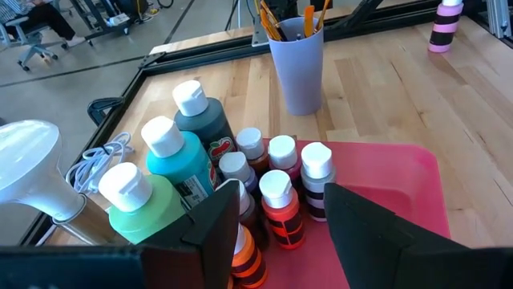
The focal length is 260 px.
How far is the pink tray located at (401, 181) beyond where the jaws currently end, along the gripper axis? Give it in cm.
16.2
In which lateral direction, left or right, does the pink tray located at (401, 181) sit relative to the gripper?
right
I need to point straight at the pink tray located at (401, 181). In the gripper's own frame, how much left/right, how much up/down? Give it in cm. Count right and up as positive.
(14.8, -7.8)
